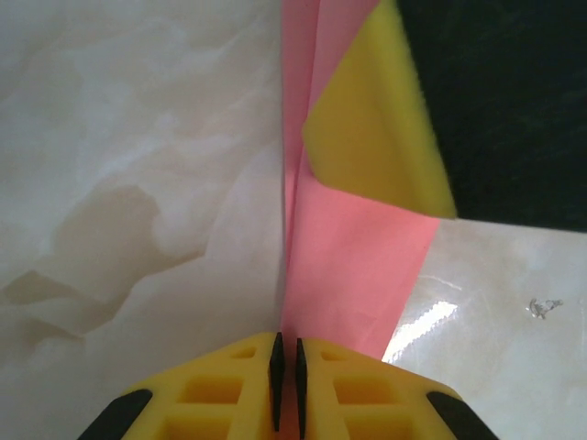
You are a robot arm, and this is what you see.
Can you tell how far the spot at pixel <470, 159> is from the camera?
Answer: 5.1cm
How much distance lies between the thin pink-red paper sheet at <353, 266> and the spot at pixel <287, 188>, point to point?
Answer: 2.8cm
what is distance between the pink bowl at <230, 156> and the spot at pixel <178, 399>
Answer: Not in this picture
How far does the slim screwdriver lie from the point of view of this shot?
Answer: Not in frame
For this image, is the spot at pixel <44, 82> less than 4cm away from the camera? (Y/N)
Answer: N
